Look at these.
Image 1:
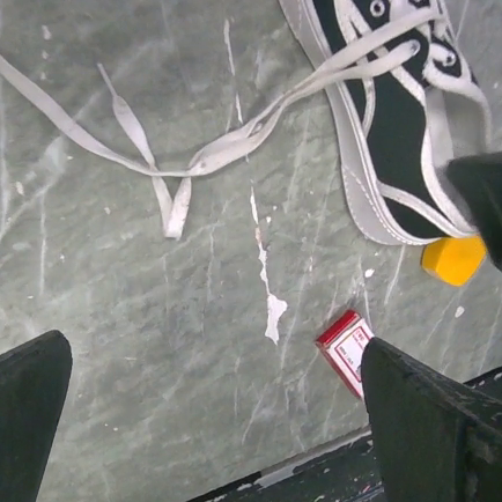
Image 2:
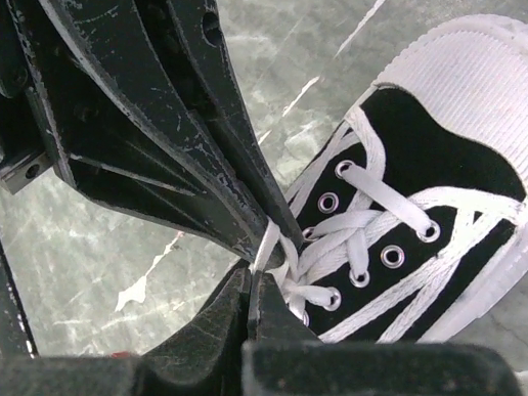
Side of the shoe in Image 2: right.
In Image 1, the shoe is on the right.
